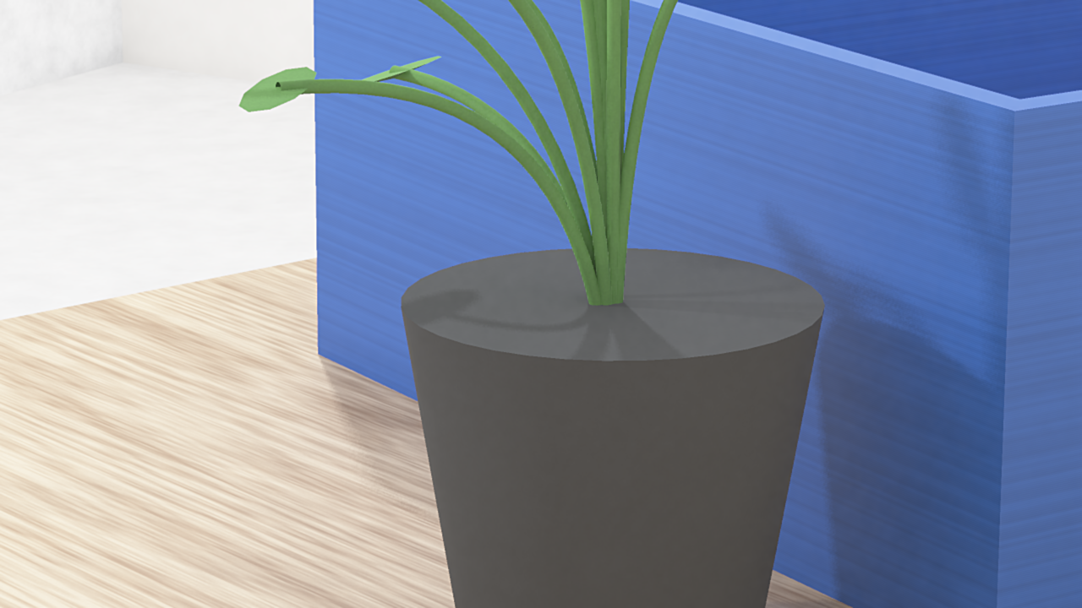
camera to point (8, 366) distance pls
1.45 metres
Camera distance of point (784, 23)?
1.54 metres
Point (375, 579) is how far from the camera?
1.22 metres
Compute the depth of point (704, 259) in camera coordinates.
1.17 metres
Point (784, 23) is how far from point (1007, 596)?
0.45 metres
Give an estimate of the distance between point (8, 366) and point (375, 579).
0.28 metres
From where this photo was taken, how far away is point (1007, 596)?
1.14 metres
